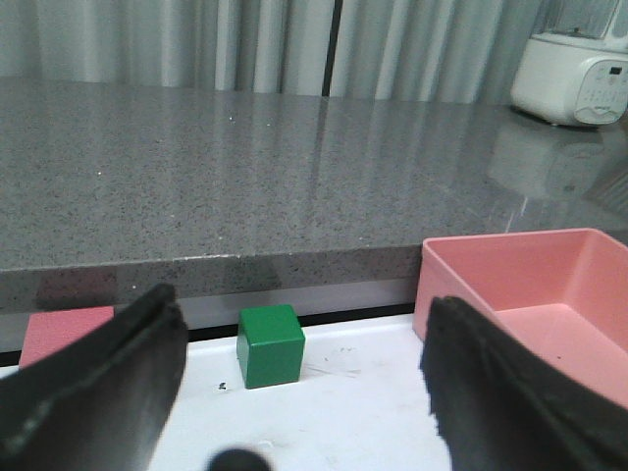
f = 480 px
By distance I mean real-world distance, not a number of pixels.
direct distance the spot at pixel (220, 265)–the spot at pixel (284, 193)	158 mm
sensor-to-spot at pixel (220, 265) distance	424 mm
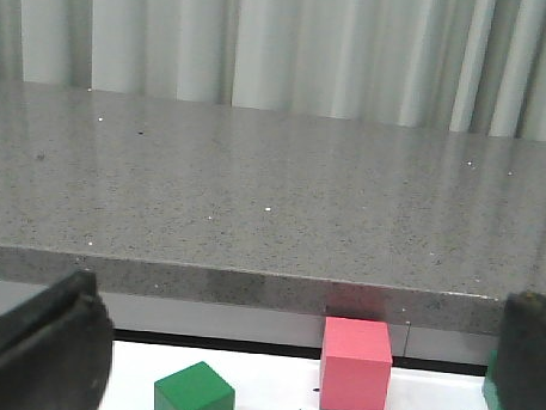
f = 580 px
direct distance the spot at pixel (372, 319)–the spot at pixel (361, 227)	134 mm
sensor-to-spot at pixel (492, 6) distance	1045 mm
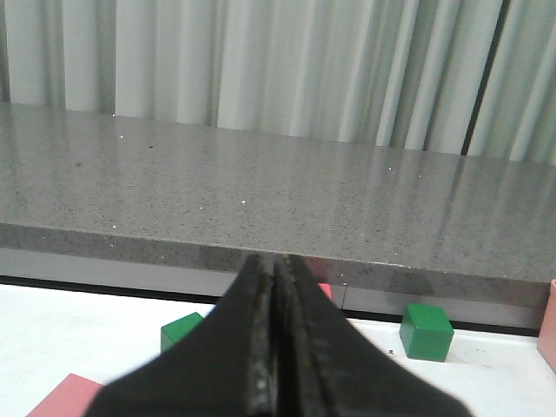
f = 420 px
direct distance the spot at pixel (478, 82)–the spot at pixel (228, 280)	868 mm
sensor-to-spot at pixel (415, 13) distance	1047 mm
